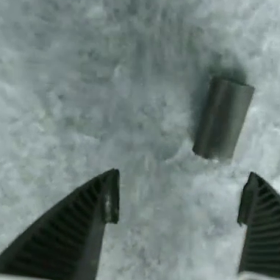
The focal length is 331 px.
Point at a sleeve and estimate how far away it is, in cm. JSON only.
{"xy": [222, 118], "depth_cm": 13.6}
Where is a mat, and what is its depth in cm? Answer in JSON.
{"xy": [34, 74], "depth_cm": 15.1}
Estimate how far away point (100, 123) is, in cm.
15.3
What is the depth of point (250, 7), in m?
0.138
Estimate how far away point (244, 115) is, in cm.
13.7
